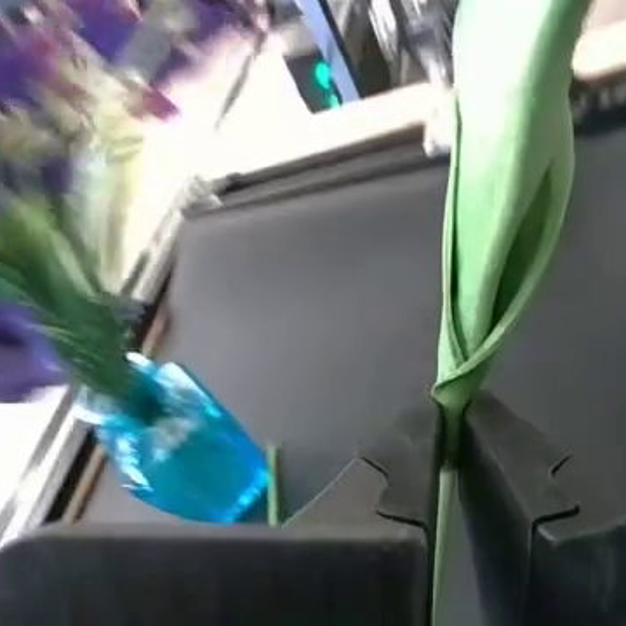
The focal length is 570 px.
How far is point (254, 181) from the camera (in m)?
0.641
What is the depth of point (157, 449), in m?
0.307
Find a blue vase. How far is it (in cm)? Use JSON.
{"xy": [186, 454], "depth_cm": 31.6}
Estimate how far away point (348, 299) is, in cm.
46.8
